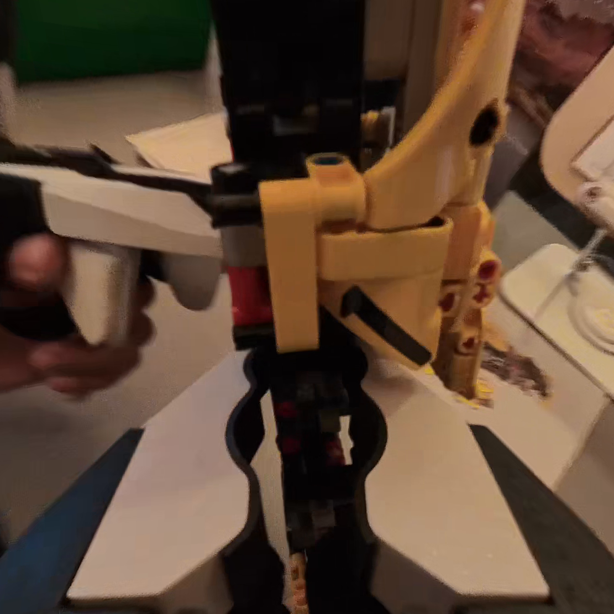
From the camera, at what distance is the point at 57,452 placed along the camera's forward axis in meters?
0.28

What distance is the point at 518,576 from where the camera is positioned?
59mm

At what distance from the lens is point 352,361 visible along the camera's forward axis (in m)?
0.12

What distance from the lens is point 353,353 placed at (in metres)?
0.12

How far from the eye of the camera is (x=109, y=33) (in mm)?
525

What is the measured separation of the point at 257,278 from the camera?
9.4 cm

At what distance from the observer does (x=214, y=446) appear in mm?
85

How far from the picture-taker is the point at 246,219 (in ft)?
0.27

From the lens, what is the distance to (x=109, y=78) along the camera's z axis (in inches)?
21.96
